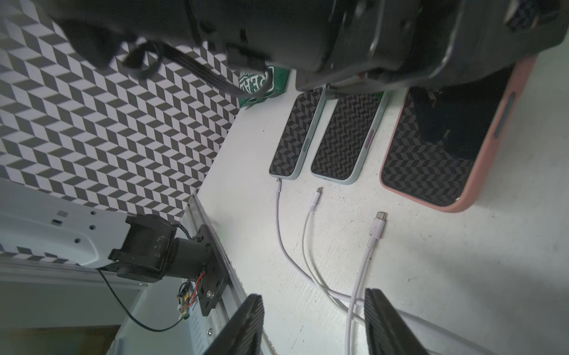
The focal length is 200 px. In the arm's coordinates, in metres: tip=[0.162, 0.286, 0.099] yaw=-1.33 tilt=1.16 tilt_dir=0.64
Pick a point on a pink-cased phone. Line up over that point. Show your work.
Pink-cased phone: pixel (441, 182)
Going straight down, the gripper lands at: (381, 303)
Offset right in the image ≈ 0.067 m
Offset up in the image ≈ 0.059 m
Image right, in the arm's axes = (cos(yaw), sin(yaw)) = (cos(-1.33), sin(-1.33)) = (0.238, -0.971)
Image up, in the arm's axes = (-sin(yaw), cos(yaw)) = (0.971, 0.238)
Move = offset right × image right + offset up × image up = 0.067 × (0.238, -0.971) + 0.059 × (0.971, 0.238) = (0.073, -0.051) m
Target = tip + move = (0.162, 0.286) + (0.073, -0.051) = (0.235, 0.235) m
Distance to move = √(0.073² + (-0.051)²) = 0.089 m
Lined up to begin with (within 0.02 m)? 0.089 ≥ 0.02, so no
